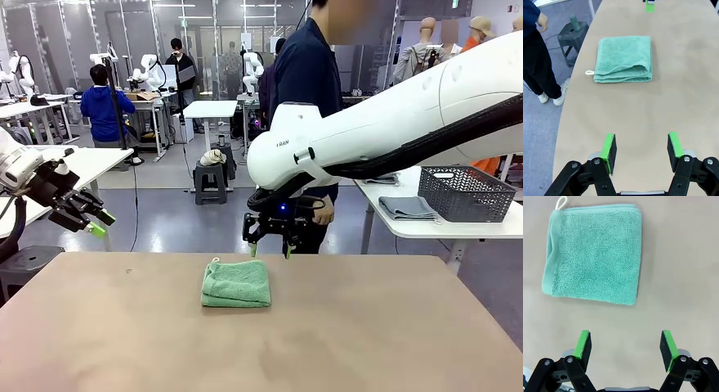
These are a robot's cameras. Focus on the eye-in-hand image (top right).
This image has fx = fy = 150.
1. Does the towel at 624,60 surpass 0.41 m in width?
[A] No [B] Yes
A
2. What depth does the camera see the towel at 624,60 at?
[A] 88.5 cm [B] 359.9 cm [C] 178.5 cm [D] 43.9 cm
D
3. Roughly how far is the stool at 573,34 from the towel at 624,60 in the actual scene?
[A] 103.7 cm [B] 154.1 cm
A
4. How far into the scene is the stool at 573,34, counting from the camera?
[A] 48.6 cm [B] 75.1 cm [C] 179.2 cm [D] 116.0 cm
D
